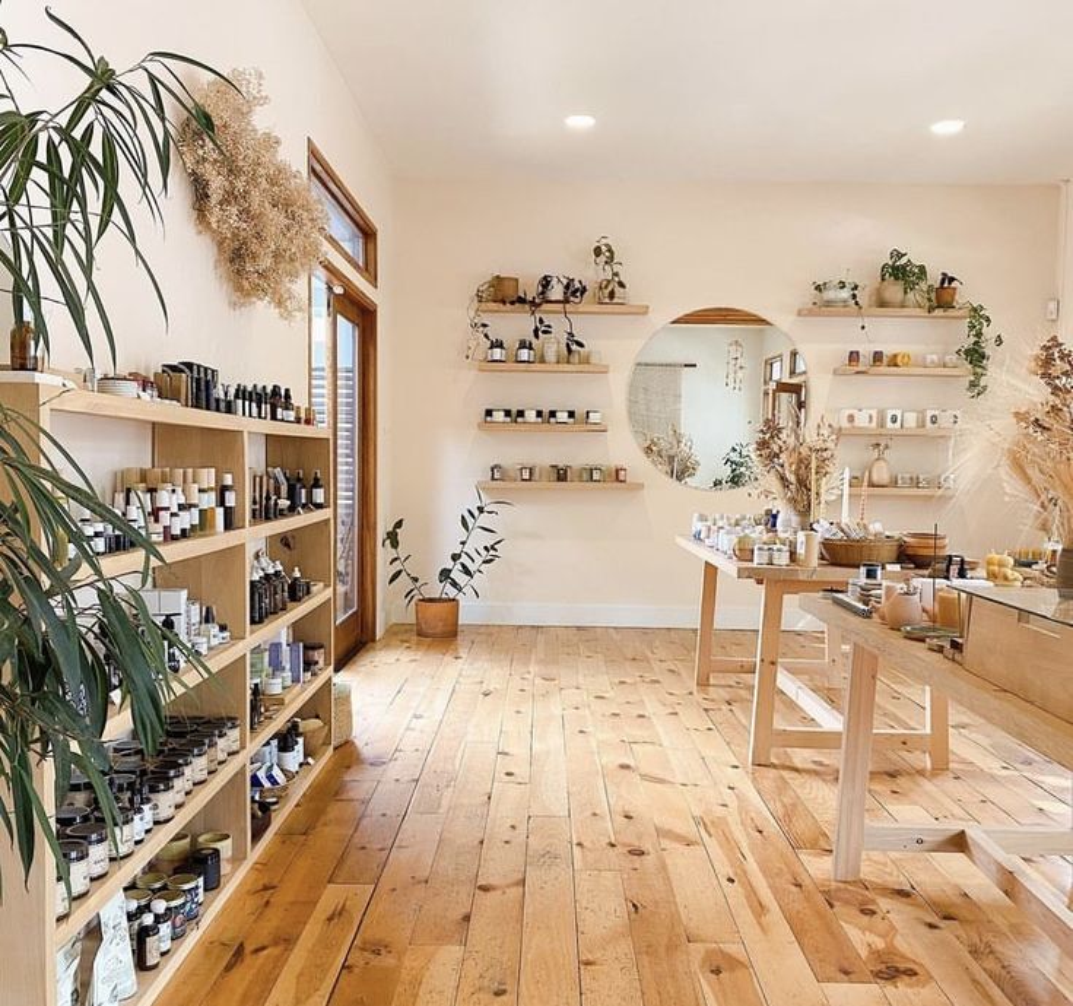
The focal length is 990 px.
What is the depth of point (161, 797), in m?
2.119
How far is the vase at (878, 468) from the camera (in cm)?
627.3
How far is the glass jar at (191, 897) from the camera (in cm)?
222.3
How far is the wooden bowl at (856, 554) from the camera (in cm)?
352.3
